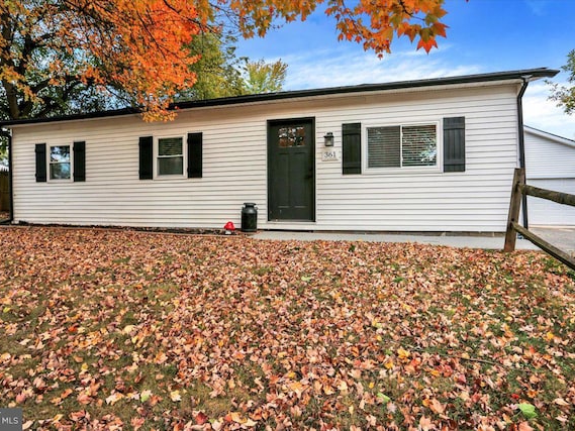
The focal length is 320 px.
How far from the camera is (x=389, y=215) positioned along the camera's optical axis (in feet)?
23.4

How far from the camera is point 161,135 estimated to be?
8.41 m

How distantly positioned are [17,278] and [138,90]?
5.06 meters

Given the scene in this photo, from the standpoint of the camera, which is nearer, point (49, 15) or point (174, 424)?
point (174, 424)

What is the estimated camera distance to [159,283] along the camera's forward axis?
381 centimetres

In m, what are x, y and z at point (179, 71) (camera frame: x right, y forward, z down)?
(-2.84, 8.35, -3.78)

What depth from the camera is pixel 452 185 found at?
6779 millimetres

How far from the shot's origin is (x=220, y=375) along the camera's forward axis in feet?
7.37

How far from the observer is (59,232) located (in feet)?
24.9

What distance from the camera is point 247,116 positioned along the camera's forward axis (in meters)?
7.81

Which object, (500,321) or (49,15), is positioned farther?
(49,15)

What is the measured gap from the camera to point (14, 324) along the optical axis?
2.87 meters

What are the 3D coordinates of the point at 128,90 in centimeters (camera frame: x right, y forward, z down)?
(-380, 758, -299)

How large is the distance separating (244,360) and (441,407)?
1.32 m

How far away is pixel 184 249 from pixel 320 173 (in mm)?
3560

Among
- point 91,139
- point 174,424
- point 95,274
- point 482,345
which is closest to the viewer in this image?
point 174,424

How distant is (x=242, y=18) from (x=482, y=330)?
503 cm

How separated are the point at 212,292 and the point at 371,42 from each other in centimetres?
386

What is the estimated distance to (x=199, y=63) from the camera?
13.0 metres

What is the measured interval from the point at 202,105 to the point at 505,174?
22.2 feet

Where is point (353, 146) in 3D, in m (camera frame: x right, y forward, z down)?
(1.44, 7.19, -1.51)

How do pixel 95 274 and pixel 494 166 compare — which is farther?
pixel 494 166

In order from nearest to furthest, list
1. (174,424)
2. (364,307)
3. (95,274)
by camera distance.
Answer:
(174,424) < (364,307) < (95,274)
